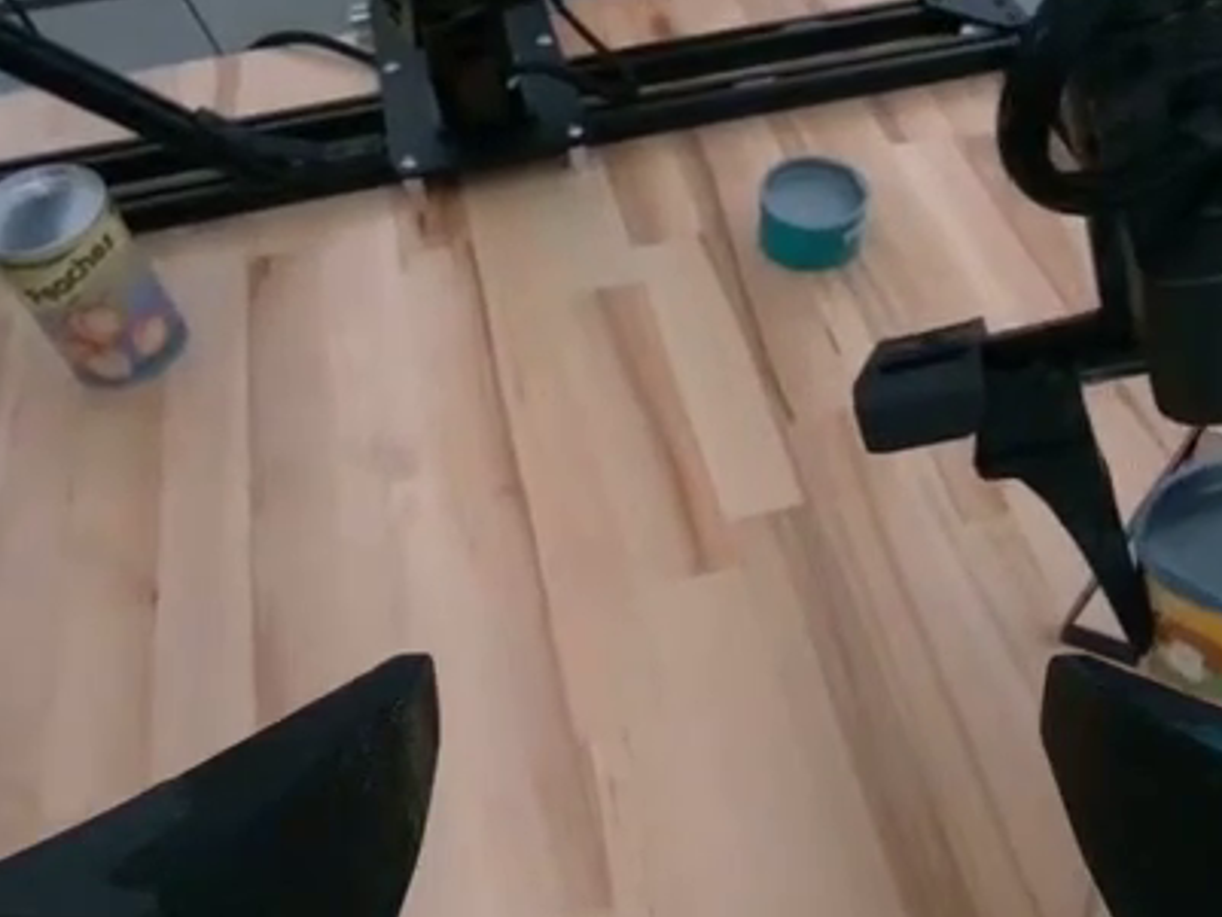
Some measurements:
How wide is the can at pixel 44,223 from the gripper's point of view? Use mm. About 62mm
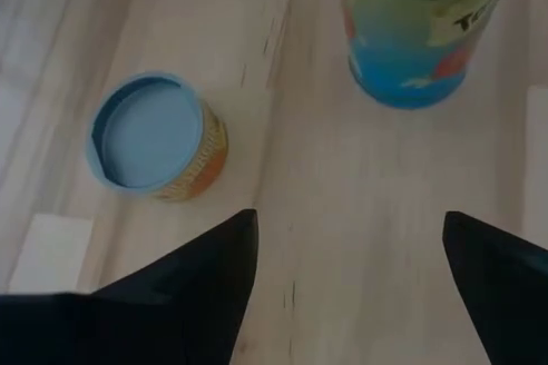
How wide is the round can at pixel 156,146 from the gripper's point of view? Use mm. About 69mm
